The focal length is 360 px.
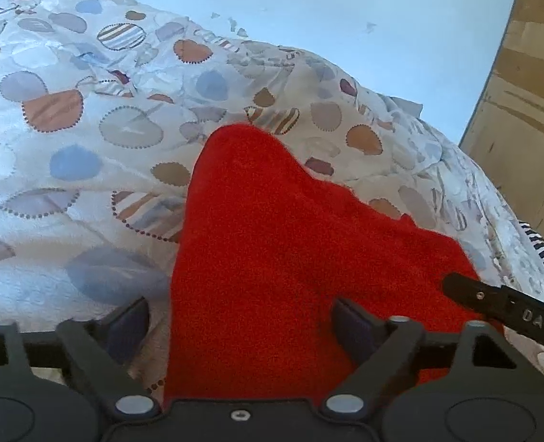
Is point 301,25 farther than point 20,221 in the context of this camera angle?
Yes

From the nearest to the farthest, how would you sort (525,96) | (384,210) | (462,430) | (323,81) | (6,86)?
(462,430) → (6,86) → (384,210) → (323,81) → (525,96)

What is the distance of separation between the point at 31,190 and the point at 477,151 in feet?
5.285

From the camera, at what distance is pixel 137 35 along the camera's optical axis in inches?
19.60

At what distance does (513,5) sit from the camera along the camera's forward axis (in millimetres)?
1169

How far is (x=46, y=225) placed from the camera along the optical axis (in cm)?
20.8

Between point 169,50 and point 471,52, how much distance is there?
1.437m

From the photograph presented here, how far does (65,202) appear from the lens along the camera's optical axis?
23.6cm

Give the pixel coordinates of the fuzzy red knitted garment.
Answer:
(275,268)

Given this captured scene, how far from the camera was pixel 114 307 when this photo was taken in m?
0.185

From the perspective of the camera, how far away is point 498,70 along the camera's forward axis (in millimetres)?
1284

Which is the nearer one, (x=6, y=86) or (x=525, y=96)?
(x=6, y=86)

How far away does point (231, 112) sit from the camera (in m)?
0.475

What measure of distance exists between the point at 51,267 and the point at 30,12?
1.645 feet

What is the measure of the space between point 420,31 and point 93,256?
61.01 inches

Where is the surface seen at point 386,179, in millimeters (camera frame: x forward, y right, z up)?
(474, 158, 56)

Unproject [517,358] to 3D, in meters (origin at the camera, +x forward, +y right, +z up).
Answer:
(0.072, 0.064, -0.035)

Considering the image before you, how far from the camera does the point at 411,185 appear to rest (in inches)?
19.81
